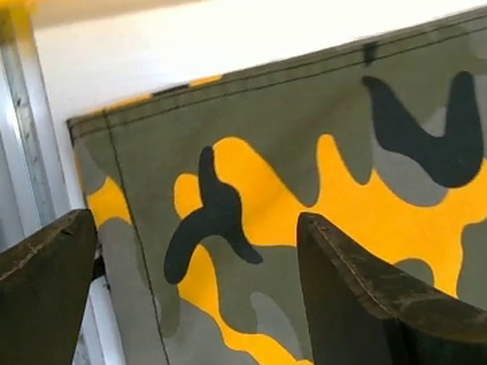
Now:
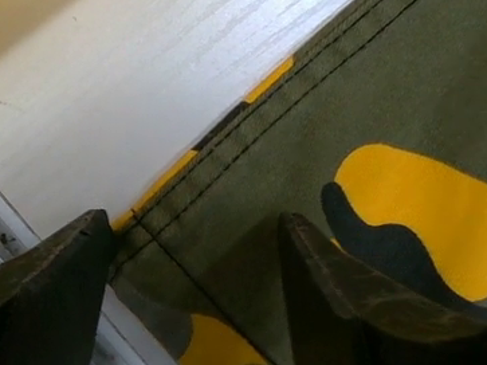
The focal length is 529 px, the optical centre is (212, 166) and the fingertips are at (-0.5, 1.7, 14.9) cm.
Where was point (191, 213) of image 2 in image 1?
[133, 125]
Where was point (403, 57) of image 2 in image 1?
[275, 103]
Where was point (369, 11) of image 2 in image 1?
[269, 73]
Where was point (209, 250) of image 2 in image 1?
[133, 148]
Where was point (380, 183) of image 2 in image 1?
[234, 160]
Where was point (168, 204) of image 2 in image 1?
[124, 115]
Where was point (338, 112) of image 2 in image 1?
[231, 113]
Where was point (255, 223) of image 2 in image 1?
[162, 147]
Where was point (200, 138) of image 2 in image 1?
[157, 90]
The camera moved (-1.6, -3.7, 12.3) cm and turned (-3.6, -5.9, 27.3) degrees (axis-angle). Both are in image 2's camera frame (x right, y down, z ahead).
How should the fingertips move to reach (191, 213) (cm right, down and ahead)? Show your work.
Same point in image 1: (133, 125)
Lens distortion: small
Corrected for the turn = (133, 125) rotated by (3.6, 5.9, -27.3) degrees = (168, 121)
Parallax in y = 121 - 213 = -92 px
Pixels from centre = 121 - 166 = -45 px
Depth = (focal length * move down - pixels from centre * move ahead) / parallax = (529 * (-3.7) - (-45) * 12.3) / (-92) = (-1957.3 - (-553.5)) / (-92) = -1403.8 / (-92) = 15.3 cm
Right of the camera = (x - centre x) * depth / focal length = (191 - 212) * 15.3 / 529 = -0.6 cm
Down from the camera = (y - centre y) * depth / focal length = (213 - 166) * 15.3 / 529 = 1.4 cm
From the fingertips = (right, down, depth) - fingertips = (-0.6, 1.4, 15.3) - (-0.5, 1.7, 14.9) = (-0.1, -0.3, 0.4) cm
Between the fingers? yes
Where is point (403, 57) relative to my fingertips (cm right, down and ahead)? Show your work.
Same point in image 1: (275, 103)
Lens distortion: small
Corrected for the turn = (275, 103) rotated by (3.6, 5.9, -27.3) degrees = (285, 34)
Parallax in x = 285 - 403 = -118 px
Pixels from centre = 285 - 212 = 73 px
Depth = (focal length * move right - pixels from centre * move ahead) / parallax = (529 * (-1.6) - 73 * 12.3) / (-118) = (-846.4 - 897.9) / (-118) = -1744.3 / (-118) = 14.8 cm
Right of the camera = (x - centre x) * depth / focal length = (403 - 212) * 14.8 / 529 = 5.3 cm
Down from the camera = (y - centre y) * depth / focal length = (57 - 166) * 14.8 / 529 = -3.0 cm
From the fingertips = (right, down, depth) - fingertips = (5.3, -3.0, 14.8) - (-0.5, 1.7, 14.9) = (5.8, -4.7, -0.1) cm
Between the fingers? no
